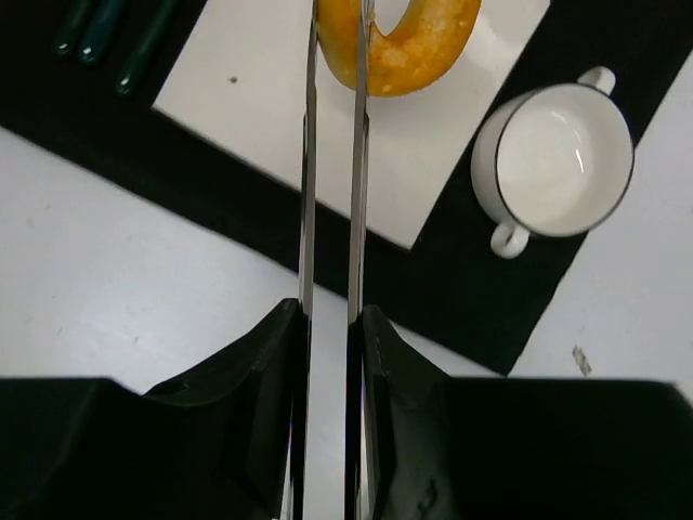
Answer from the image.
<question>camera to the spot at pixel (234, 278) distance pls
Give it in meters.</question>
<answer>About 0.329 meters</answer>
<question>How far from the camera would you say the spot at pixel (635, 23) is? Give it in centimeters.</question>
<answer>About 32.8 centimeters</answer>
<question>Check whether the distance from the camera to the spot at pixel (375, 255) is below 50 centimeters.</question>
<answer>Yes</answer>
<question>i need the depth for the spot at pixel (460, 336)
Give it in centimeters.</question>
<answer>About 35.2 centimeters</answer>
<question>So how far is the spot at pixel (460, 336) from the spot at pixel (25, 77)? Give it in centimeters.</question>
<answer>About 37.0 centimeters</answer>
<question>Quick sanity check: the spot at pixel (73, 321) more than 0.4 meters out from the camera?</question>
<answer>No</answer>
